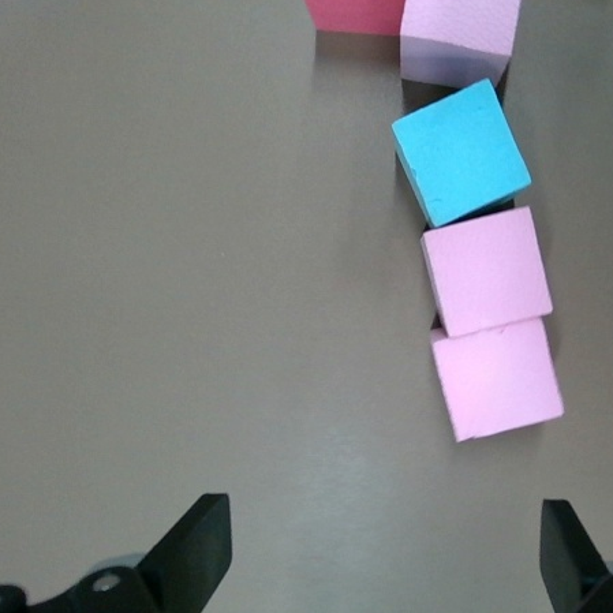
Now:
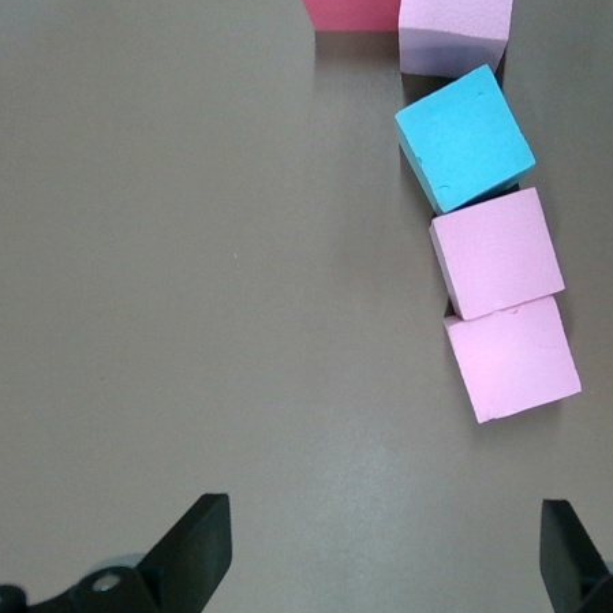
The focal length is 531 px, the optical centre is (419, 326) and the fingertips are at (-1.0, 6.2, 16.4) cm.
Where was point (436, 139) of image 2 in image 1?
[432, 152]
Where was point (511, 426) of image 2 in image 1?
[490, 444]
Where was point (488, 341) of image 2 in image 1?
[472, 360]
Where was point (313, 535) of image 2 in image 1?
[285, 541]
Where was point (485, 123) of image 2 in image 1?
[483, 138]
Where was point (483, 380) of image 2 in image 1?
[465, 398]
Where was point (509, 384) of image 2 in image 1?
[490, 405]
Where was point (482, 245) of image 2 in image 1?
[472, 262]
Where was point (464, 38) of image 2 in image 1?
[467, 51]
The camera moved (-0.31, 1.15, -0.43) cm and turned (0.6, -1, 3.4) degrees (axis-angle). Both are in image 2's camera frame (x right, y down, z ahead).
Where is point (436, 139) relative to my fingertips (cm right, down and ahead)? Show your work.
In image 1: (432, 152)
Lens distortion: small
Without the rotation = (432, 152) rotated by (-0.6, 1, -3.4) degrees = (431, 157)
Disparity in y = 157 - 139 = 18 px
Pixels from centre = 157 - 326 = -169 px
Depth = (focal length * move down - pixels from centre * move ahead) / disparity = (531 * 1.15 - (-169) * (-0.43)) / 18 = (610.65 - 72.67) / 18 = 537.98 / 18 = 29.9 cm
Right of the camera = (x - centre x) * depth / focal length = (436 - 419) * 29.9 / 531 = 1.0 cm
Down from the camera = (y - centre y) * depth / focal length = (139 - 326) * 29.9 / 531 = -10.5 cm
Offset = (right, down, depth) - fingertips = (1.0, -10.5, 29.9) - (-1.0, 6.2, 16.4) = (2.0, -16.7, 13.5) cm
Would the fingertips close on that exact spot? no
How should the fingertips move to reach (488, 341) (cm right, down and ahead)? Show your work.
In image 1: (472, 360)
Lens distortion: small
Without the rotation = (472, 360) rotated by (-0.6, 1, -3.4) degrees = (484, 362)
Disparity in y = 362 - 341 = 21 px
Pixels from centre = 362 - 326 = 36 px
Depth = (focal length * move down - pixels from centre * move ahead) / disparity = (531 * 1.15 - 36 * (-0.43)) / 21 = (610.65 - (-15.48)) / 21 = 626.13 / 21 = 29.8 cm
Right of the camera = (x - centre x) * depth / focal length = (488 - 419) * 29.8 / 531 = 3.9 cm
Down from the camera = (y - centre y) * depth / focal length = (341 - 326) * 29.8 / 531 = 0.8 cm
Offset = (right, down, depth) - fingertips = (3.9, 0.8, 29.8) - (-1.0, 6.2, 16.4) = (4.9, -5.4, 13.4) cm
Would the fingertips close on that exact spot? no
